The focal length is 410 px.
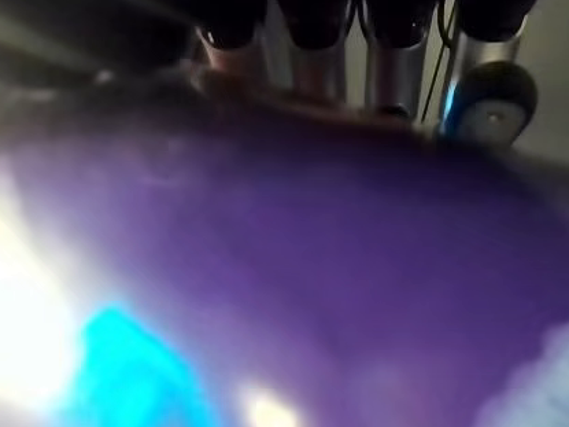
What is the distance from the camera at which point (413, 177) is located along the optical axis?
0.069 metres

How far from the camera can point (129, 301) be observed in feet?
0.231

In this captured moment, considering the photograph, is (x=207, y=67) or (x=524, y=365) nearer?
(x=524, y=365)

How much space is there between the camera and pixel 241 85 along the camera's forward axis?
0.081 metres

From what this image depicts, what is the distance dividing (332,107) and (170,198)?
3.6 cm

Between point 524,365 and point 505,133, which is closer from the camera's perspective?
point 524,365

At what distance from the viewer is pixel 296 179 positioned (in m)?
0.072

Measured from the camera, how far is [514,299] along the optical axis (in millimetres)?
62

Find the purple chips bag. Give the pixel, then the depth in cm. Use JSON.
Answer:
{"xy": [316, 315], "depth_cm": 6.4}

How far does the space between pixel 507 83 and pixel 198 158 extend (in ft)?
0.197

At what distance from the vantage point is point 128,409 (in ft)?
0.218

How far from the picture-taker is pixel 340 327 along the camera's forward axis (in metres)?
0.063

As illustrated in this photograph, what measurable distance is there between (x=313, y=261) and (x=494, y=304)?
0.096 ft

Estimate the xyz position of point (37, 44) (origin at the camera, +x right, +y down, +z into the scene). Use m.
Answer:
(-0.037, -0.026, 0.067)

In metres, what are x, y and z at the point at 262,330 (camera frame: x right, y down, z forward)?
(-0.003, 0.018, 0.065)

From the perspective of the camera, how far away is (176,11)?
0.066m

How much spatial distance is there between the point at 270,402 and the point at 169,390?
0.052ft
